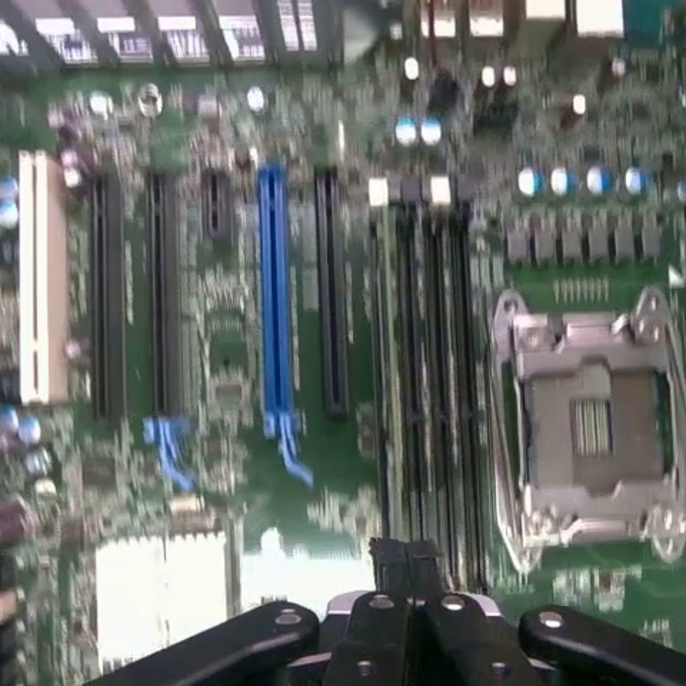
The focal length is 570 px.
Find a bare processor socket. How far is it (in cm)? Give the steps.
Location: (593, 422)
Edge pixels: (590, 313), (603, 540)
Apparent size = √((603 − 590)² + (540 − 313)²) = 227 px
Actual size ≈ 8.4 cm
Depth = focal length × actual size / apparent size = 570 × 8.4 / 227 = 21.1 cm
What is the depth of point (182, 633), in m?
0.192
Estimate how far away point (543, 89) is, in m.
0.218
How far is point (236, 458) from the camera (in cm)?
20.4
